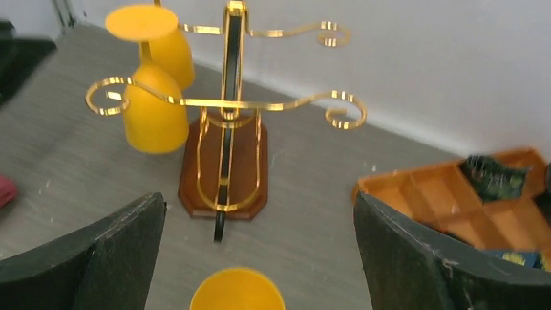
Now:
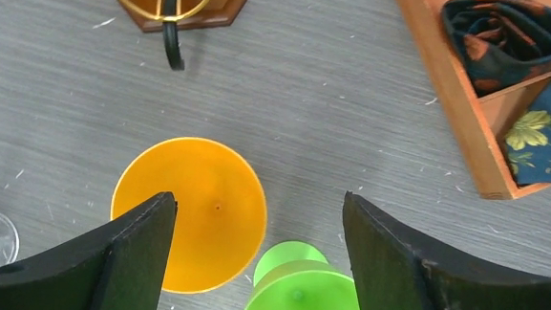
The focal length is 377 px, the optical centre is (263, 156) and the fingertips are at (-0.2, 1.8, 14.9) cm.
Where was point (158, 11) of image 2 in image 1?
[216, 202]
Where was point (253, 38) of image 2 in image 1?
[265, 232]
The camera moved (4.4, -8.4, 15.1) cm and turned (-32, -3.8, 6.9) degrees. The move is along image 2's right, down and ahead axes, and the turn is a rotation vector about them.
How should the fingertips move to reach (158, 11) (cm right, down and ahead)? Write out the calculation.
Same point in image 1: (216, 202)
Lens distortion: small
With the camera's turn undone = (216, 202) rotated by (32, 3.8, -6.9) degrees = (231, -15)
Shift in x = 231 - 158 = 73 px
Pixels from centre = 231 - 263 = -32 px
Depth = (focal length * move right - pixels from centre * move ahead) / shift = (377 * 4.4 - (-32) * 15.1) / 73 = (1658.8 - (-483.2)) / 73 = 2142 / 73 = 29.3 cm
Right of the camera = (x - centre x) * depth / focal length = (158 - 263) * 29.3 / 377 = -8.2 cm
Down from the camera = (y - centre y) * depth / focal length = (11 - 156) * 29.3 / 377 = -11.3 cm
Offset = (right, down, depth) - fingertips = (-8.2, -11.3, 29.3) - (-0.2, 1.8, 14.9) = (-8.0, -13.1, 14.4) cm
Between the fingers? no
